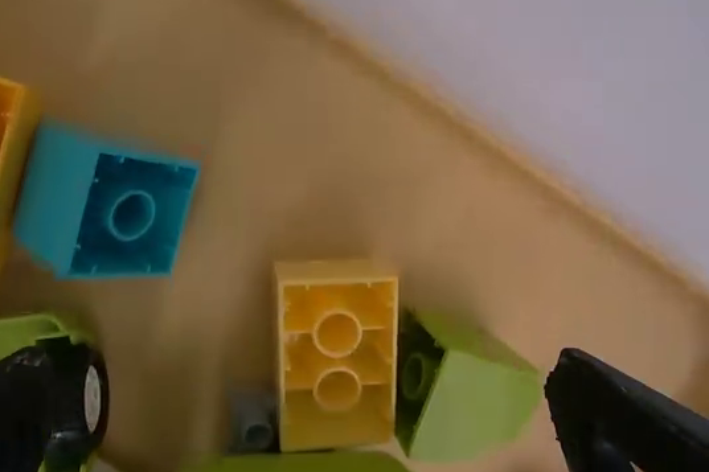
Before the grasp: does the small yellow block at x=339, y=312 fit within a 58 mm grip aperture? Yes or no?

yes

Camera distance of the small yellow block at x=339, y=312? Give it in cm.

About 13.8 cm from the camera.

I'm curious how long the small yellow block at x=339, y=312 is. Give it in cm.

It's 4.9 cm long.

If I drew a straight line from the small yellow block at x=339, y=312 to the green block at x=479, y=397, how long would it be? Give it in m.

That's roughly 0.044 m.

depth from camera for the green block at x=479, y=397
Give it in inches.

5.4 in.

